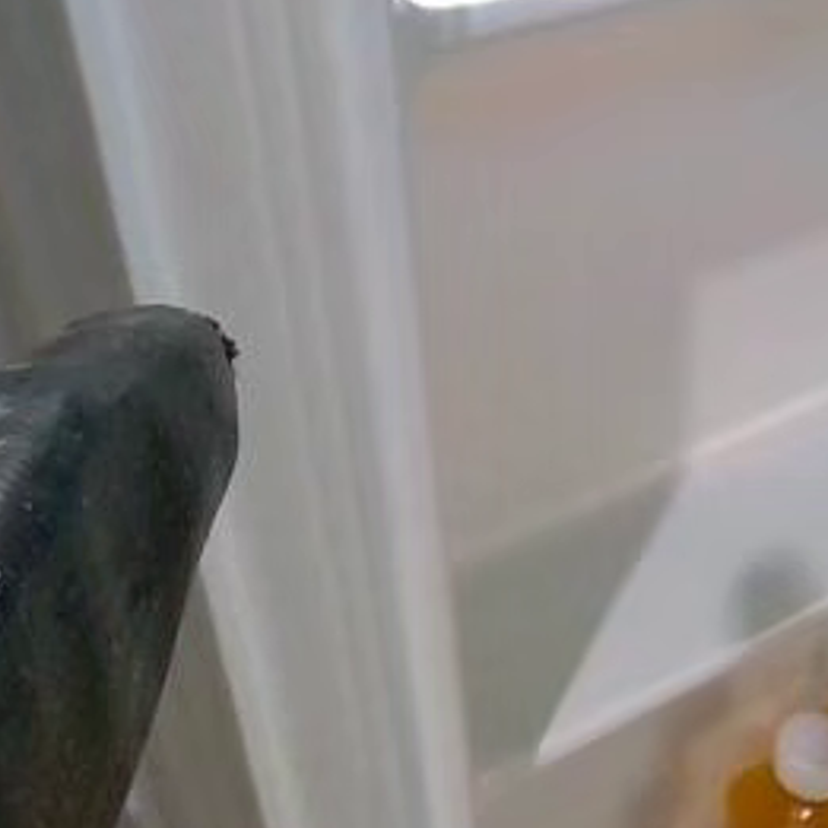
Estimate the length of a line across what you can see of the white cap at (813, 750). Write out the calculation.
Actual span ~ 3.2 cm
Edges: (813, 715), (813, 801)
Apparent span = 801 - 715 = 86 px
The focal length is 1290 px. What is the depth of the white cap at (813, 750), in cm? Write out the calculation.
Depth = focal length * actual span / apparent span = 1290 * 3.2 / 86 = 48.0 cm
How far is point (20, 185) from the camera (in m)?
0.282
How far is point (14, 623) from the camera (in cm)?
6.3
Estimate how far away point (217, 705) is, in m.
0.362
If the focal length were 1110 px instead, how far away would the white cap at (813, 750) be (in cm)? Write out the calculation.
Depth = focal length * actual span / apparent span = 1110 * 3.2 / 86 = 41.3 cm
